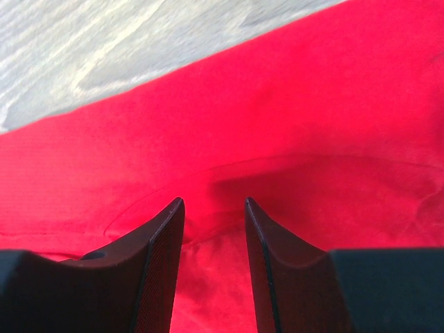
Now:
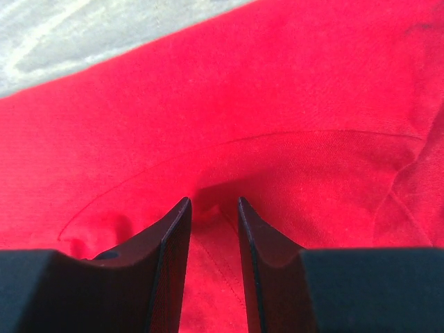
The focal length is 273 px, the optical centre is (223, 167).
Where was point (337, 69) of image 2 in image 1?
[358, 95]
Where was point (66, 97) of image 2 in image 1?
[114, 113]
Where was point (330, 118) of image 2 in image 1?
[349, 143]
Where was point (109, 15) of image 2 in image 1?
[151, 41]
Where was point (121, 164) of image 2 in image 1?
[156, 172]
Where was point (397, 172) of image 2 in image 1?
[420, 201]
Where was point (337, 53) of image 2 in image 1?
[359, 79]
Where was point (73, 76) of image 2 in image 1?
[121, 95]
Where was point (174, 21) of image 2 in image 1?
[206, 46]
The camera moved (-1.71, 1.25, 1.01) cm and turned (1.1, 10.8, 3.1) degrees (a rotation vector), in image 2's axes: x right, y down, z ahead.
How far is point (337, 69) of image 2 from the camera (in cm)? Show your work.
Match in image 1: (358, 95)
Lens distortion: small
With the camera's turn undone = (358, 95) rotated by (-1.1, -10.8, -3.1) degrees = (295, 100)
Parallax in x = 295 - 337 = -42 px
Pixels from centre = 295 - 223 = 72 px
Depth = (focal length * move right - pixels from centre * move ahead) / parallax = (273 * (-1.71) - 72 * 1.01) / (-42) = (-466.83 - 72.72) / (-42) = -539.55 / (-42) = 12.8 cm
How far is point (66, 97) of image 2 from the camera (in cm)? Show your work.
Match in image 1: (114, 113)
Lens distortion: small
With the camera's turn undone = (114, 113) rotated by (-1.1, -10.8, -3.1) degrees = (46, 121)
Parallax in y = 121 - 97 = 24 px
Pixels from centre = 121 - 167 = -46 px
Depth = (focal length * move down - pixels from centre * move ahead) / parallax = (273 * 1.25 - (-46) * 1.01) / 24 = (341.25 - (-46.46)) / 24 = 387.71 / 24 = 16.2 cm
